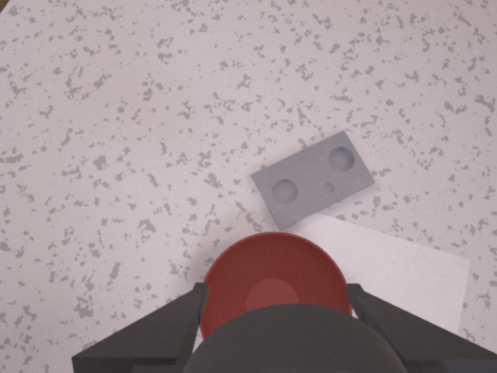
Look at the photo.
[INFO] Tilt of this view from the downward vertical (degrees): 17
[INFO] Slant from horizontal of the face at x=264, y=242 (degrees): 52
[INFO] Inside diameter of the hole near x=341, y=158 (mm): 31
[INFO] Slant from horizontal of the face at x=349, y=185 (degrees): 0
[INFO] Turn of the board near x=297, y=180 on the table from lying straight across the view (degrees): 27
